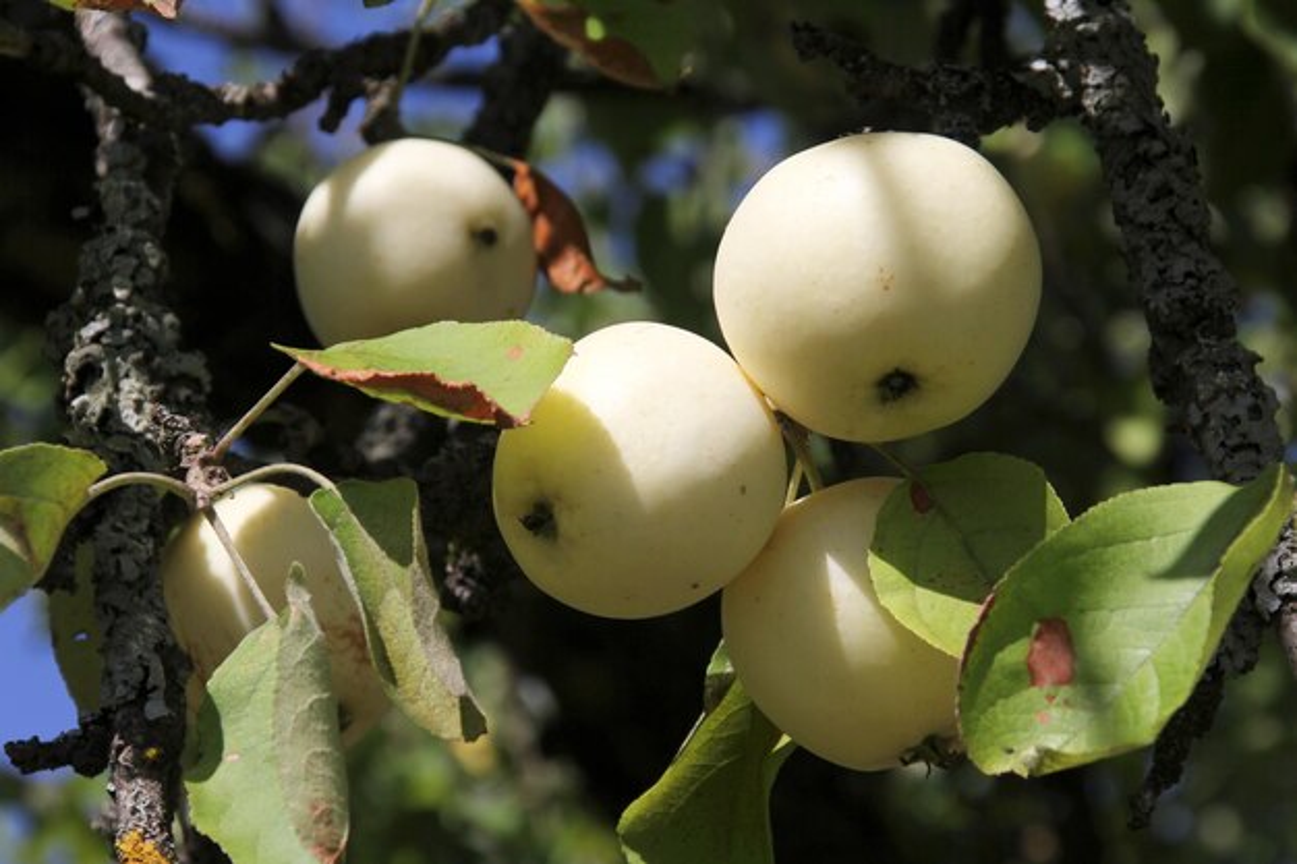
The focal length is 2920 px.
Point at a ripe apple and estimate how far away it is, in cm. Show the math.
Pixel: (879, 282)
Opposite edges: (722, 328), (1032, 237)
Apparent span = √((1032 - 722)² + (328 - 237)²) = 323 px
True span ≈ 6.0 cm
Depth = focal length · true span / apparent span = 2920 · 6.0 / 323 = 54.2 cm
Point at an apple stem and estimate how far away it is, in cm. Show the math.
Pixel: (272, 473)
Opposite edges: (212, 487), (332, 481)
Apparent span = √((332 - 212)² + (487 - 481)²) = 120 px
True span ≈ 2.3 cm
Depth = focal length · true span / apparent span = 2920 · 2.3 / 120 = 56.0 cm
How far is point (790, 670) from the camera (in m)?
0.546
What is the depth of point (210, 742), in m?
0.519
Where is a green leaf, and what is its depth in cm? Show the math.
Pixel: (1113, 624)
Opposite edges: (972, 757), (1279, 467)
Apparent span = √((1279 - 972)² + (757 - 467)²) = 422 px
True span ≈ 7.2 cm
Depth = focal length · true span / apparent span = 2920 · 7.2 / 422 = 49.8 cm
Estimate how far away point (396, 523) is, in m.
0.534
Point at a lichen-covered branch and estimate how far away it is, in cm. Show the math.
Pixel: (933, 88)
Opposite edges: (794, 46), (1055, 117)
Apparent span = √((1055 - 794)² + (117 - 46)²) = 270 px
True span ≈ 5.5 cm
Depth = focal length · true span / apparent span = 2920 · 5.5 / 270 = 59.5 cm
